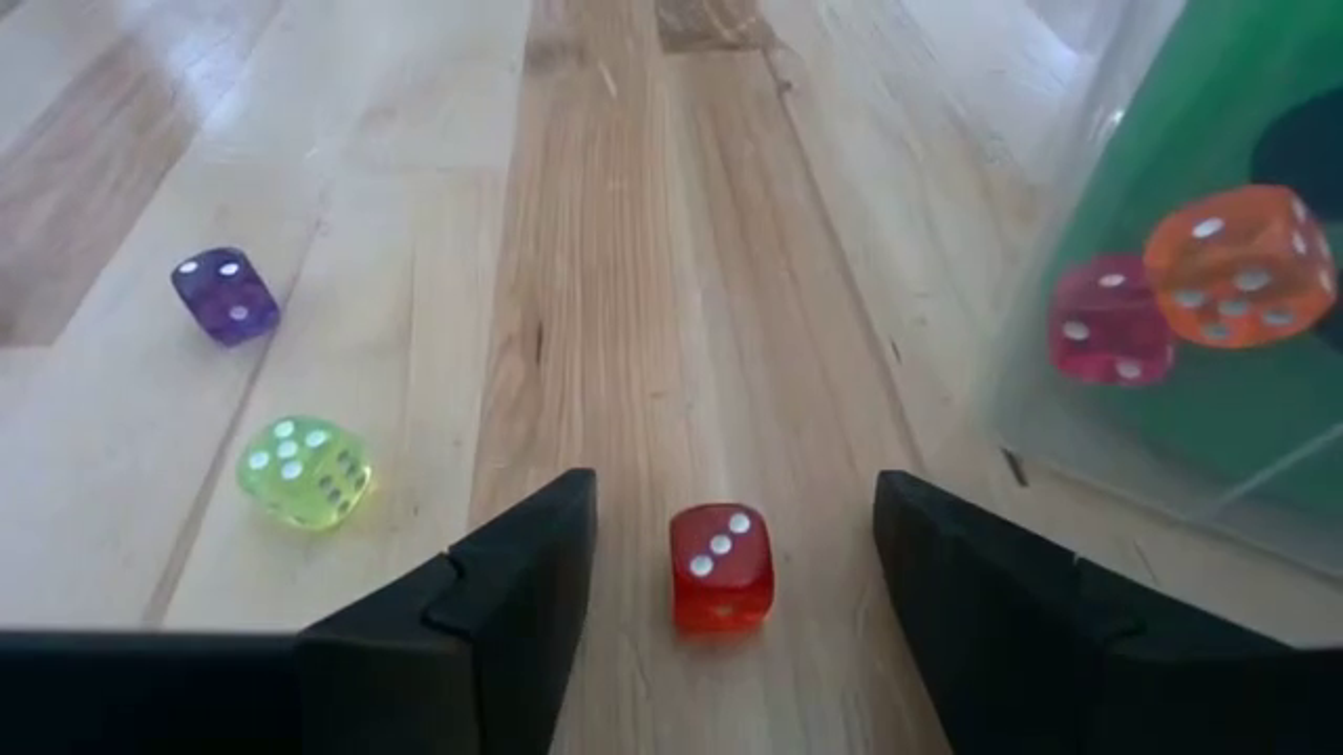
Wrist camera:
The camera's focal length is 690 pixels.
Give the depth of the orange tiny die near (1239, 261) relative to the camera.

76 mm

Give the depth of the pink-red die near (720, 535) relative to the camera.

95 mm

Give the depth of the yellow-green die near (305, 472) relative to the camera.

105 mm

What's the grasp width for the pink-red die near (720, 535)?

14 mm

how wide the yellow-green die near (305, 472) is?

19 mm

